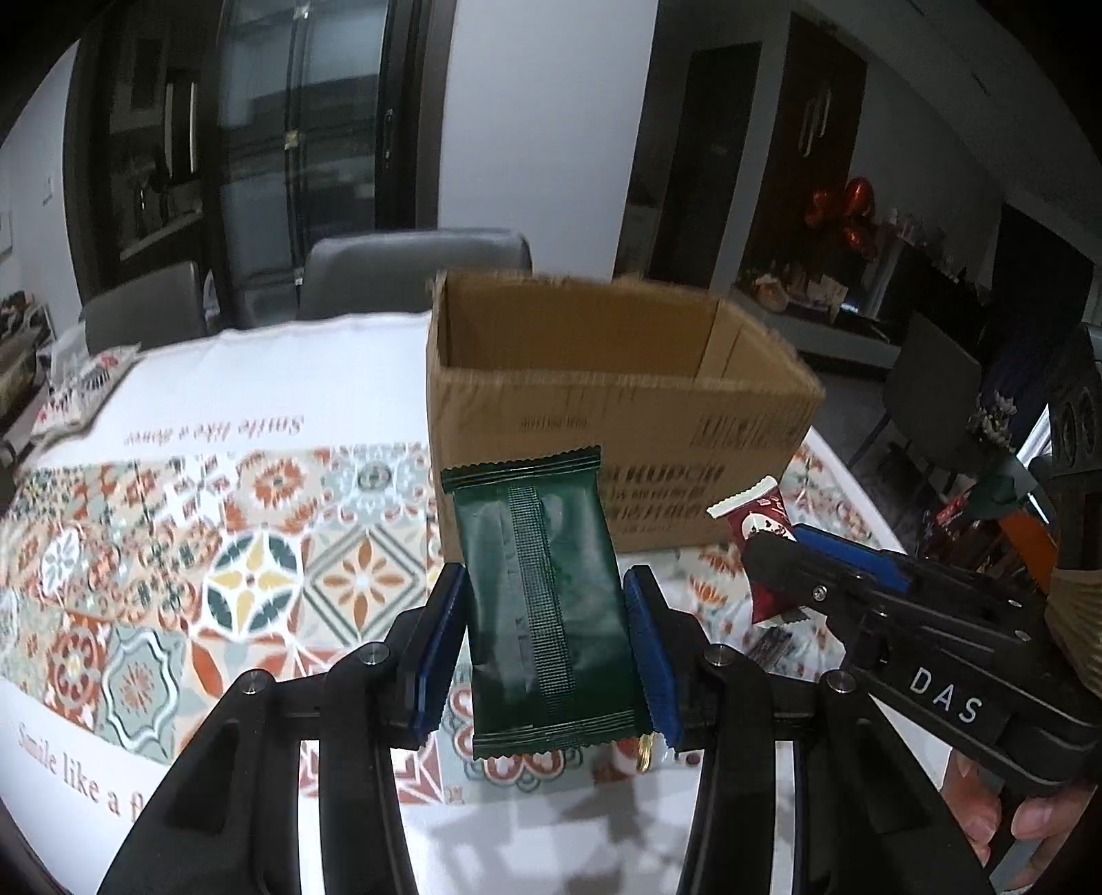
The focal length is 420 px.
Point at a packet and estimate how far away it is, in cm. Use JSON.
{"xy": [552, 666], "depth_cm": 10.4}
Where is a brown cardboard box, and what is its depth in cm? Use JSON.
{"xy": [694, 402], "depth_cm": 20.1}
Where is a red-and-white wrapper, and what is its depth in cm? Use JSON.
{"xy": [755, 511], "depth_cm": 16.6}
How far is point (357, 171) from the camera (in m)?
0.998
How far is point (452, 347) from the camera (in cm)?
31.1
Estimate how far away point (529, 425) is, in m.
0.197
